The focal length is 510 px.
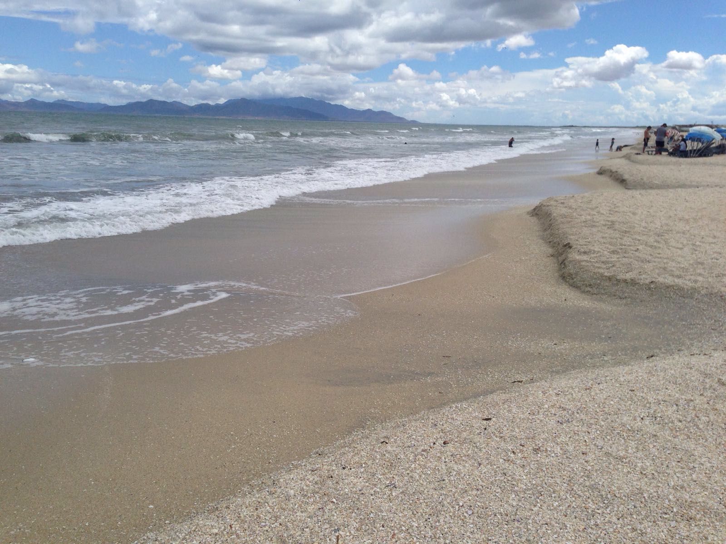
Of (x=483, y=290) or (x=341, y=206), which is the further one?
(x=341, y=206)

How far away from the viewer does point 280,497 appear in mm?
2564

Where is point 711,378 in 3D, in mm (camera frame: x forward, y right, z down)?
(3660, 2493, 762)

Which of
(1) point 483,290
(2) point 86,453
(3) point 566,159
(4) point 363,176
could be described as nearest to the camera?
(2) point 86,453

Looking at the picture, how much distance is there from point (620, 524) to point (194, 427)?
8.14ft

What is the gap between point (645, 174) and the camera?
16.9m

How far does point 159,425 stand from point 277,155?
78.6ft

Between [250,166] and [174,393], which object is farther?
[250,166]

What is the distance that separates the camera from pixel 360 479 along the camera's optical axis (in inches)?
105

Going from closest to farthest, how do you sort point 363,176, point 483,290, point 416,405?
point 416,405 → point 483,290 → point 363,176

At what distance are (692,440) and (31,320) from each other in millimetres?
5558

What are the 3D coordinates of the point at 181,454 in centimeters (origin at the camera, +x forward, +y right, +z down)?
(305, -108, 109)

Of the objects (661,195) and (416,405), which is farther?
(661,195)

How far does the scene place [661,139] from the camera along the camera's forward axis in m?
27.4

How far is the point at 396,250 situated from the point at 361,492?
577 cm

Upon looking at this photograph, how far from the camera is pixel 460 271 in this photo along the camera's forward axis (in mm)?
7027

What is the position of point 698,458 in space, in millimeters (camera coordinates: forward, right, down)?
(2721, 1783, 991)

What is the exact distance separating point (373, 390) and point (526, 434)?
122 cm

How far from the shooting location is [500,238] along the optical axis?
9.10m

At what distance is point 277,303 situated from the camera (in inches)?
223

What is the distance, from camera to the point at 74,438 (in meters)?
3.22

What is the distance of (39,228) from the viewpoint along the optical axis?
8.30 metres

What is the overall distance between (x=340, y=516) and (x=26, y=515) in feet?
5.26
